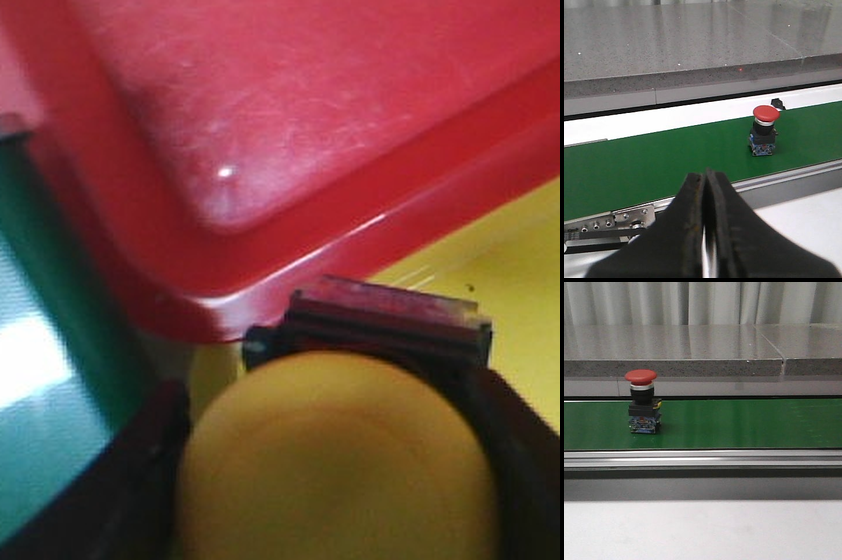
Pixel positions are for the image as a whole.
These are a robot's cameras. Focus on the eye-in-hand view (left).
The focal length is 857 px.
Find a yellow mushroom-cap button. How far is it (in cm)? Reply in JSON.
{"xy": [337, 496], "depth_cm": 8.8}
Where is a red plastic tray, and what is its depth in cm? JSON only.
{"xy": [463, 23], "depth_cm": 22.7}
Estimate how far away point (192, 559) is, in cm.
9.1
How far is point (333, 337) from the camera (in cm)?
11.1
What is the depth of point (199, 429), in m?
0.096
